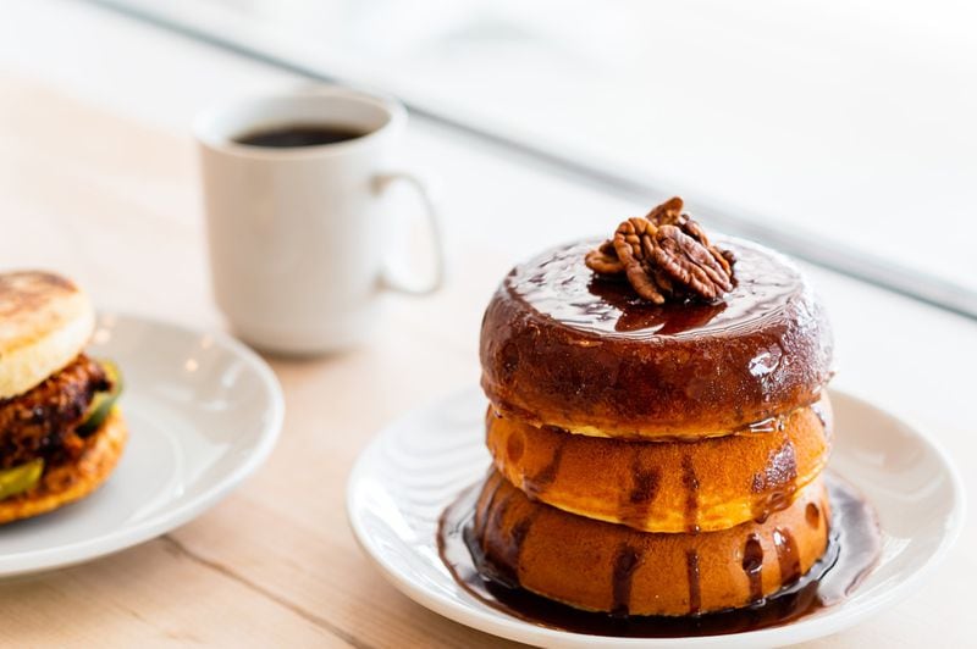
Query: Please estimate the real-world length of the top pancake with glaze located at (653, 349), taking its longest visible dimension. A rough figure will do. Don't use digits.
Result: Ten centimetres.
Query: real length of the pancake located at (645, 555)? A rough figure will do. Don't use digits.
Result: Ten centimetres.
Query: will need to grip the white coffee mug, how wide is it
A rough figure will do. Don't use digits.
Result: Ten centimetres.
